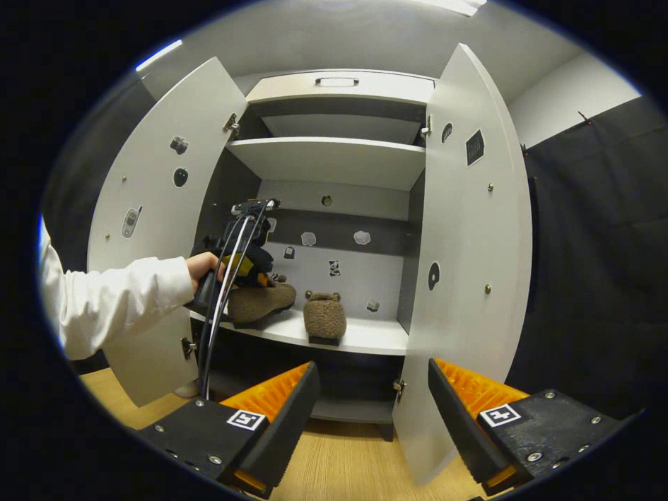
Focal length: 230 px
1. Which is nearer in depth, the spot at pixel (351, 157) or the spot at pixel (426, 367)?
Going with the spot at pixel (426, 367).
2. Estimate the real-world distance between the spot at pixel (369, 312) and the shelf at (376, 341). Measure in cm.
approx 25.7 cm
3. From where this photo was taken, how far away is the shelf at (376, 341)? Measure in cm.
Roughly 40.2 cm.
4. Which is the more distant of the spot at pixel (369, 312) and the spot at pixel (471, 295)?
I think the spot at pixel (369, 312).
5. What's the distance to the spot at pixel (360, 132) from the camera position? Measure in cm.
Somewhere near 61.0 cm.
